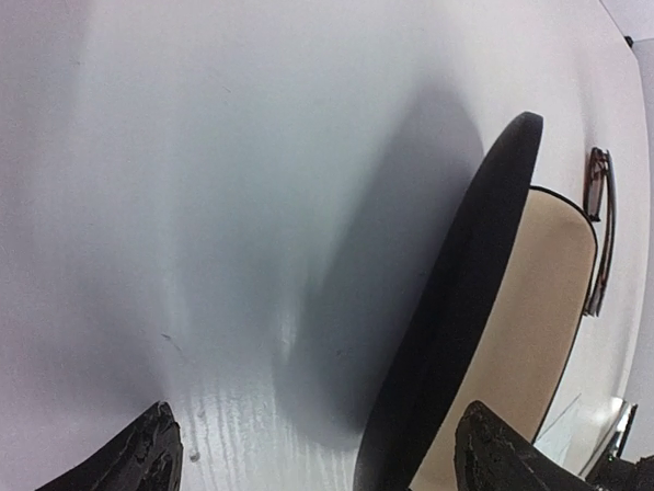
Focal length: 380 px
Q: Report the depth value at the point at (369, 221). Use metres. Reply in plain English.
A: The camera sees the point at (369, 221) at a depth of 0.134 m.
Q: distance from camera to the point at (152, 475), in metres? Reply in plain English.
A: In camera coordinates, the point at (152, 475) has a depth of 0.078 m.
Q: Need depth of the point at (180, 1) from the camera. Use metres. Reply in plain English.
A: The depth of the point at (180, 1) is 0.090 m.
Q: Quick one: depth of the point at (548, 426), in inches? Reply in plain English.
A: From where the picture was taken, the point at (548, 426) is about 10.7 in away.
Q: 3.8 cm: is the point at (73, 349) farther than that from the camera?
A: Yes.
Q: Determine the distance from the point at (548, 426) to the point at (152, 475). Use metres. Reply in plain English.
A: The direct distance between the point at (548, 426) and the point at (152, 475) works out to 0.331 m.
